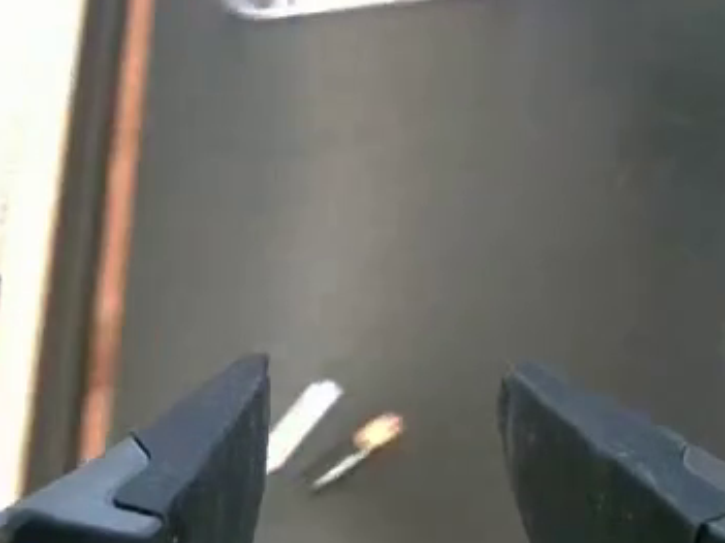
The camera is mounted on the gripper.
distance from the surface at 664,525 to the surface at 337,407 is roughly 23 cm
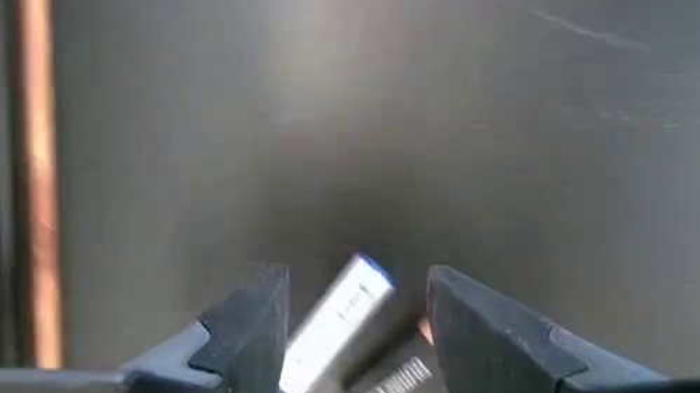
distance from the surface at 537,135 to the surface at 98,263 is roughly 14 cm
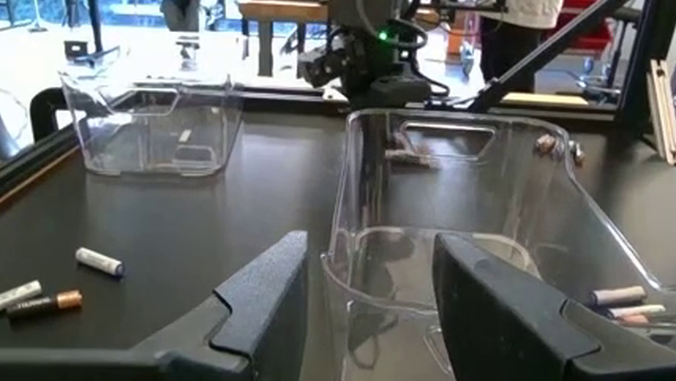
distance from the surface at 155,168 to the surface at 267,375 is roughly 50 cm
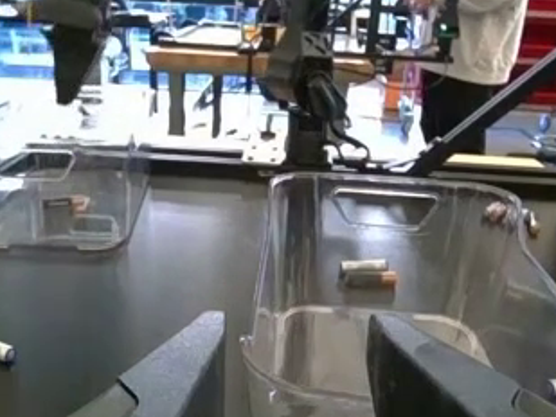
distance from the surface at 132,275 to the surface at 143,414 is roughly 42 cm
